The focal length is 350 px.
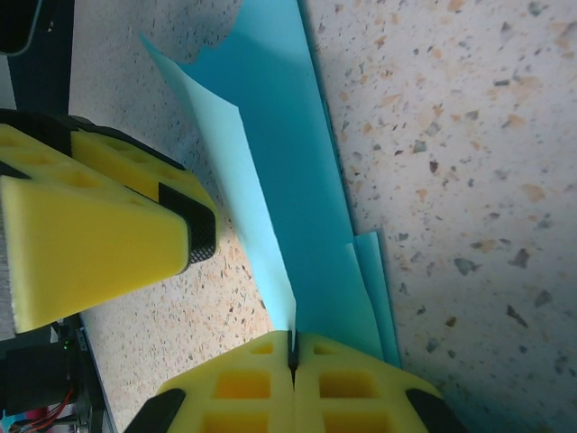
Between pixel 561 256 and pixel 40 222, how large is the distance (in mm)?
99

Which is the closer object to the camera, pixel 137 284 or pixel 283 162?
pixel 137 284

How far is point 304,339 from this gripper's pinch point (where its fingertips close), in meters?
0.01

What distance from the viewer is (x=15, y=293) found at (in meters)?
0.08

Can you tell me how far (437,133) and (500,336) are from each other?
4.1 cm

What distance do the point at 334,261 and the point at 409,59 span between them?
52 mm

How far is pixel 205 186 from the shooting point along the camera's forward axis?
0.16m

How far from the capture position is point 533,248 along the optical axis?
0.195 feet

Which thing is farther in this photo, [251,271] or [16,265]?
[251,271]

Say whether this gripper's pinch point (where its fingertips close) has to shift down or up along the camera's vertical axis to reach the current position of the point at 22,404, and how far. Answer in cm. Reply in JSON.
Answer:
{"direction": "down", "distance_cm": 14.1}

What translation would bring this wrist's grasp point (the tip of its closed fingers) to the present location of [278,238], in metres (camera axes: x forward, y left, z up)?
(0.015, 0.005, 0.029)

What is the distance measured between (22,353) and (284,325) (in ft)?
1.23

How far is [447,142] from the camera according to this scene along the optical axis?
7.2cm

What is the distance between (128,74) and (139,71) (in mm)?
28

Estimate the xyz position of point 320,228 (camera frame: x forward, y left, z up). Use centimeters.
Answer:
(9.8, -0.8, -0.2)

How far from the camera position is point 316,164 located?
10.0 centimetres

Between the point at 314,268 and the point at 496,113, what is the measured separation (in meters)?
0.06

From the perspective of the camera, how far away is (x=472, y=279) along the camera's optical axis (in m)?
0.07

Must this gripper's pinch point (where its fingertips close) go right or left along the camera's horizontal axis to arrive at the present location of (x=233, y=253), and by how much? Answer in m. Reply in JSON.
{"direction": "left", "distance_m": 0.024}

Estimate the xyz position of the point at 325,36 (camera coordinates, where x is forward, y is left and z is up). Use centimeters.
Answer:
(10.0, -1.0, 5.2)

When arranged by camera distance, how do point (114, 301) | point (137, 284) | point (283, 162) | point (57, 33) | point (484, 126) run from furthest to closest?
point (57, 33), point (114, 301), point (283, 162), point (137, 284), point (484, 126)

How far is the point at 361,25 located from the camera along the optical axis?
89mm

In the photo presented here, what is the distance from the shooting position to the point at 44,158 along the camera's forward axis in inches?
3.47

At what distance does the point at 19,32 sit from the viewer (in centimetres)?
11.6

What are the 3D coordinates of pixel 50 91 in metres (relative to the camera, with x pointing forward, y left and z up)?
(0.551, 0.377, 0.203)

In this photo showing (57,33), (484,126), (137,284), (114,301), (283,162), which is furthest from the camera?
(57,33)

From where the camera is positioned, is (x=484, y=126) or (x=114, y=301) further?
(x=114, y=301)
